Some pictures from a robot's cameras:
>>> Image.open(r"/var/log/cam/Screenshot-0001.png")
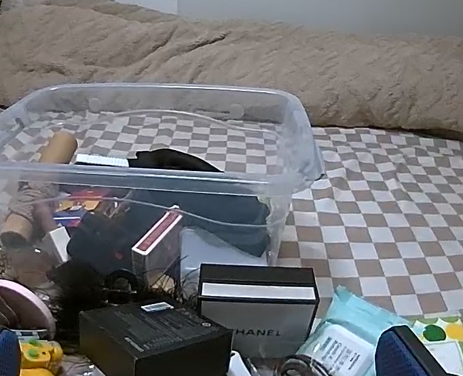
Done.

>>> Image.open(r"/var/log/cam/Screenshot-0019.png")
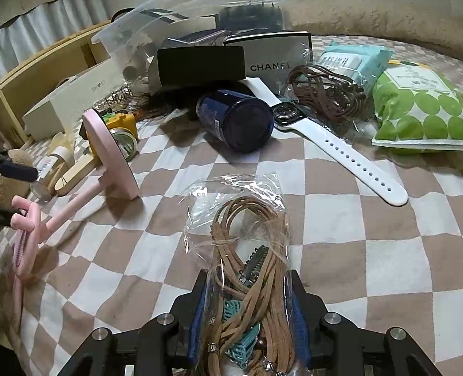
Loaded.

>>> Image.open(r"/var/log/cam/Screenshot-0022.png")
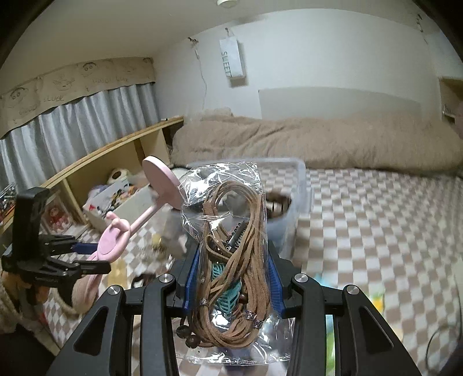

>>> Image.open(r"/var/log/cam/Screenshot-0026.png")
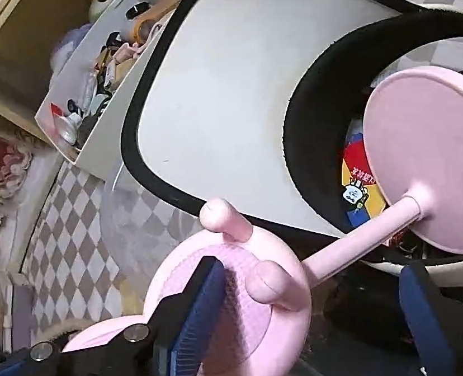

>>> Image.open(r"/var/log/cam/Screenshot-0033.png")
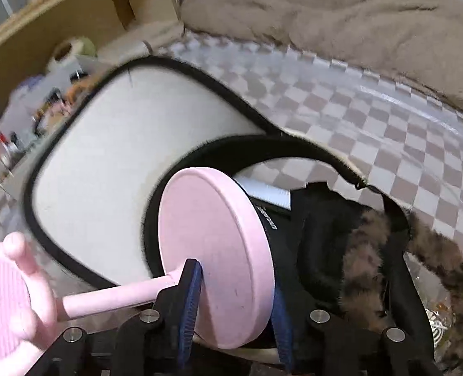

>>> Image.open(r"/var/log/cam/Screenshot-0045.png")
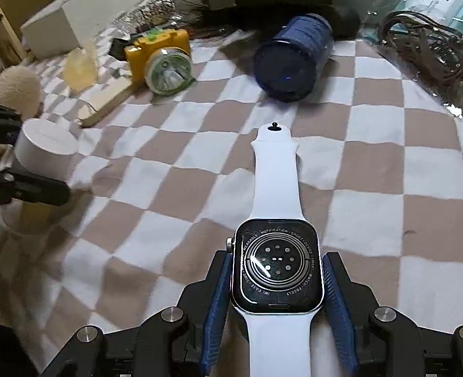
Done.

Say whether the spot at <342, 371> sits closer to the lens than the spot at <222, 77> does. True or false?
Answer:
true
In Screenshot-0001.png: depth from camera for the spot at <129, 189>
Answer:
37.4 centimetres
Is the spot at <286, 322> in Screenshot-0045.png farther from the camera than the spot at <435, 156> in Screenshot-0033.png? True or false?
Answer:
false
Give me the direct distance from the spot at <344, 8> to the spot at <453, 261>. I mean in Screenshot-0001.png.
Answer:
88.4 centimetres
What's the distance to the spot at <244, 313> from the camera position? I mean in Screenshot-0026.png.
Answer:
11.8 centimetres
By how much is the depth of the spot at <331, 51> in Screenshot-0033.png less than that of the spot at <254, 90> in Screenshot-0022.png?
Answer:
61.6 centimetres
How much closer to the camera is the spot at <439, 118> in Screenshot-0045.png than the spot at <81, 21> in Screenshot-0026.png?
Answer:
72.0 centimetres
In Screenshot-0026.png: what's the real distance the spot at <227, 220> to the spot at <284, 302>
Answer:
3.6 centimetres
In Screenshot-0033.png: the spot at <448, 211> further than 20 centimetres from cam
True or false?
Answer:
true
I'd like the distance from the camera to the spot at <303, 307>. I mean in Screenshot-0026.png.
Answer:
11.6 centimetres
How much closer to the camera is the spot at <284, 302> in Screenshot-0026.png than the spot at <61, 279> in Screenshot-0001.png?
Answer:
32.7 centimetres
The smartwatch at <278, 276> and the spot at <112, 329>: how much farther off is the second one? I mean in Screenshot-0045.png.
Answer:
2.8 centimetres
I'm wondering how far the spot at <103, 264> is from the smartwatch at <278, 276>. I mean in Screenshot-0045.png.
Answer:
11.4 centimetres
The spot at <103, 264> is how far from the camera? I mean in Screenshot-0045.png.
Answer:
16.6 centimetres
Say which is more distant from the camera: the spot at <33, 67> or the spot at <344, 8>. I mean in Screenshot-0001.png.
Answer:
the spot at <344, 8>
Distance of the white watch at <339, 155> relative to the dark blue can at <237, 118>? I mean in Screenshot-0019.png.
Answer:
9.6 centimetres
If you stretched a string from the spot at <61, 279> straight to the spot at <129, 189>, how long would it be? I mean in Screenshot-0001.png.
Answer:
15.6 centimetres
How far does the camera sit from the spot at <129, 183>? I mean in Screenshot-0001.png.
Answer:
36.1 centimetres
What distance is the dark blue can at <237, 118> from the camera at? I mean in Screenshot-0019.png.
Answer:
19.8 centimetres
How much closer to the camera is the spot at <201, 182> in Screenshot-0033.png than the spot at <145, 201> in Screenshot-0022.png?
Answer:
54.6 centimetres
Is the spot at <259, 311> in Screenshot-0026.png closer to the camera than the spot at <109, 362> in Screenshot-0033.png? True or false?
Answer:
false
